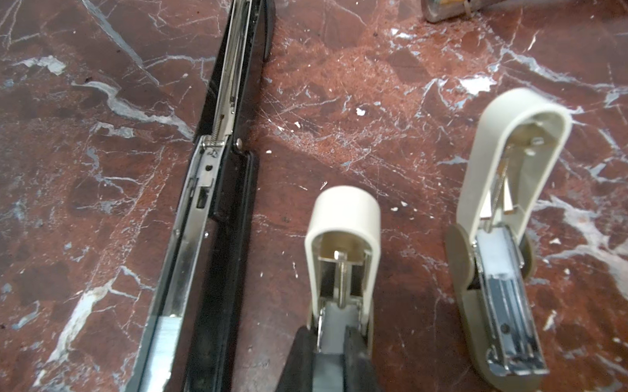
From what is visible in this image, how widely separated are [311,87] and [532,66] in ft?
0.482

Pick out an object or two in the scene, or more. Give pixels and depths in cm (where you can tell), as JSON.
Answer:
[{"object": "narrow grey strip", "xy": [326, 377], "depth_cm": 8.1}, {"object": "small cream stapler", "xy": [343, 212]}]

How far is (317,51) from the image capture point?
0.636ft

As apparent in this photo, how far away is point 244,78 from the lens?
0.521ft

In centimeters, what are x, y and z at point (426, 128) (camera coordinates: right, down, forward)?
(7.0, -4.0, 16.0)

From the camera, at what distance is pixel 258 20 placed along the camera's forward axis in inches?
6.99

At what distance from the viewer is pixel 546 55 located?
6.53 inches

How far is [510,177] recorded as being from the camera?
0.319 ft

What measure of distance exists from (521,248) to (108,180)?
0.778ft

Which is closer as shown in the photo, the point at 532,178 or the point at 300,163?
the point at 532,178

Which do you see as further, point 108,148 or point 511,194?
point 108,148

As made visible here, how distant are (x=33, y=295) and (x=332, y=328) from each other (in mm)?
179

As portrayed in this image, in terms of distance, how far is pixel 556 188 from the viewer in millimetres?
136

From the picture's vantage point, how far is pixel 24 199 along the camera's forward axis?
18.3cm

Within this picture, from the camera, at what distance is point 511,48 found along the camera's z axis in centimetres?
17.1

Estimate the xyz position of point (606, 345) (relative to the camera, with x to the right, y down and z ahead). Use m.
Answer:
(0.129, 0.062, 0.111)

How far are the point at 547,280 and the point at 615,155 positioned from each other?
8.2 cm

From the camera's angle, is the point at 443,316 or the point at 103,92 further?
the point at 103,92
